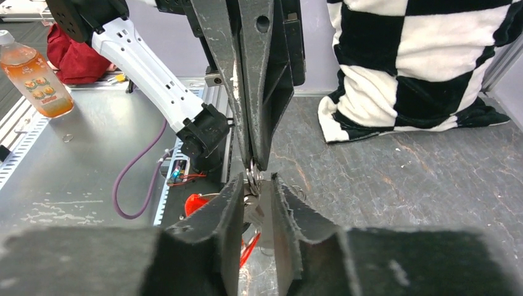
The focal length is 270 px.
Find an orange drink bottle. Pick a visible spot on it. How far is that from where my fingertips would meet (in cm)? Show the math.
Where the fingertips would meet: pixel (257, 178), depth ≈ 15.0 cm
Orange drink bottle: pixel (34, 77), depth ≈ 58.4 cm
Ahead = object depth − fingertip depth = 58.4 − 15.0 = 43.4 cm
Right of the fingertips ≈ -49.8 cm
Down from the fingertips ≈ -17.5 cm
Distance = √(ahead² + right² + down²) = √(43.4² + (-49.8)² + (-17.5)²) = 68.3 cm
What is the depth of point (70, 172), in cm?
56.9
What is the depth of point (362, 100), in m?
0.58
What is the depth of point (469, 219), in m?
0.50
